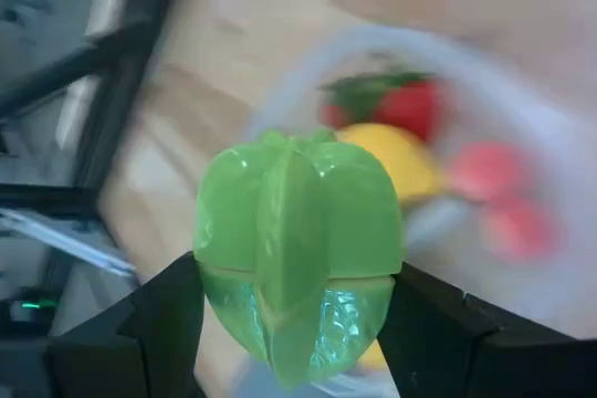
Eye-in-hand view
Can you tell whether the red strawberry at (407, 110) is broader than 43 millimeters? No.
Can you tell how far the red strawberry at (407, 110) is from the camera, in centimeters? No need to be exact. Around 18 centimeters.
